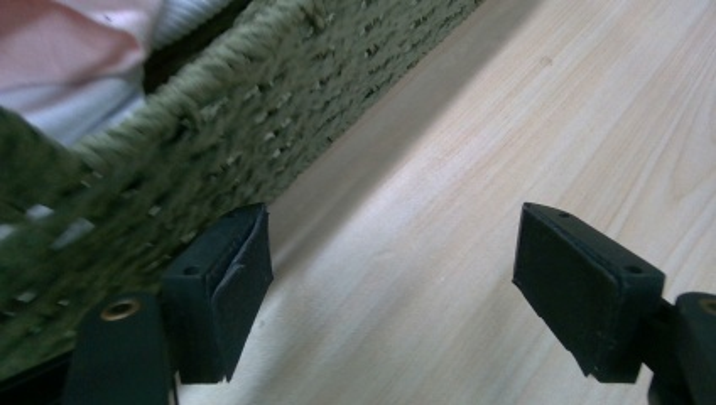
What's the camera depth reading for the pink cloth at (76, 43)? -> 10.9 centimetres.
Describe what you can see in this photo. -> A green woven basket sits at the upper left, with pink and white fabric inside it. It rests on a light wood-grain surface. The two dark jaws of a gripper are open at the bottom of the view.
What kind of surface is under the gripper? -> A light wood-grain surface
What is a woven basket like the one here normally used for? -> It is used for holding and storing things such as clothes or other household items.
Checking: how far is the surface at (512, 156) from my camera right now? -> 16.5 centimetres.
